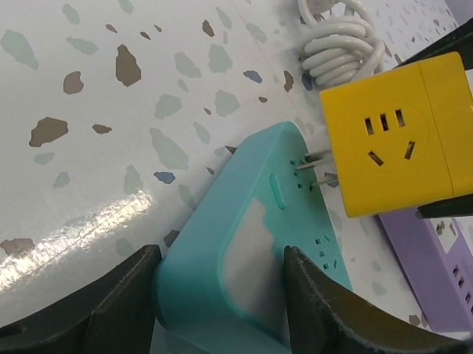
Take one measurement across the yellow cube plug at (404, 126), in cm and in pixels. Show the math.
True size ≈ 5.8 cm
Edge pixels: (390, 70), (423, 203)
Apparent size = √((423 − 390)² + (203 − 70)²) = 137 px
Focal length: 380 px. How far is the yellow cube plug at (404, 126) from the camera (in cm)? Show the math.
Depth = focal length × true size ÷ apparent size = 380 × 5.8 ÷ 137 = 16.1 cm
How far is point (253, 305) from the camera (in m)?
0.123
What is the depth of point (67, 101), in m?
0.174
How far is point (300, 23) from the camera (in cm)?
31.8
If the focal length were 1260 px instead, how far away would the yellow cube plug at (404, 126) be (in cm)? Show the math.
Depth = focal length × true size ÷ apparent size = 1260 × 5.8 ÷ 137 = 53.3 cm
